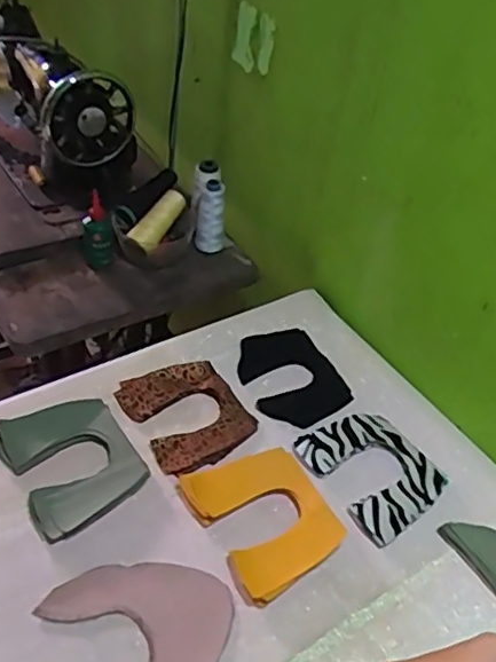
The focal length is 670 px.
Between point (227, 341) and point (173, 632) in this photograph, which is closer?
point (173, 632)

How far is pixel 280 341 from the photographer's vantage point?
0.91 meters

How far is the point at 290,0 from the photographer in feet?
2.95

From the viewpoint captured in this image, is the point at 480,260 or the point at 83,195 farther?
the point at 83,195

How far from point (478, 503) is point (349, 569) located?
186 mm

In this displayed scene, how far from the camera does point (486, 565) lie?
686 mm

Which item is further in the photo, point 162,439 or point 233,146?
point 233,146

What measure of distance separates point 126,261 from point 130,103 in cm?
23.2

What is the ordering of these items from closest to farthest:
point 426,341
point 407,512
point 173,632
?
point 173,632 < point 407,512 < point 426,341

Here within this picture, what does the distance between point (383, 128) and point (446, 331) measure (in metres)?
0.26

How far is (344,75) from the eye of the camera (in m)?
0.88

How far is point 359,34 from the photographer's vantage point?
830 mm

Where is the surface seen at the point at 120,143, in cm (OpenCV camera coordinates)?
(-19.3, -28.3, 103.6)

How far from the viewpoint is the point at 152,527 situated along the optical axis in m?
0.69

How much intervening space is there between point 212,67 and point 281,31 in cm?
22.3

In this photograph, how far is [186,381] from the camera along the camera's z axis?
2.754 feet

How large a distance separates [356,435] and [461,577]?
0.651 ft

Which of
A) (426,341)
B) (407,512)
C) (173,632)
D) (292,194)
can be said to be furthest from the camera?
(292,194)

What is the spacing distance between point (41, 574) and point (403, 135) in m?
0.63

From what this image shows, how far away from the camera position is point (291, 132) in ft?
3.30

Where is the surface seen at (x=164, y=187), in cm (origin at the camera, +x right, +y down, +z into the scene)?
(-13.3, -22.7, 108.0)

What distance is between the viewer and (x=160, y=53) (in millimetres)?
1149

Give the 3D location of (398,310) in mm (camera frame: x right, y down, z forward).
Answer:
(200, -26, 897)
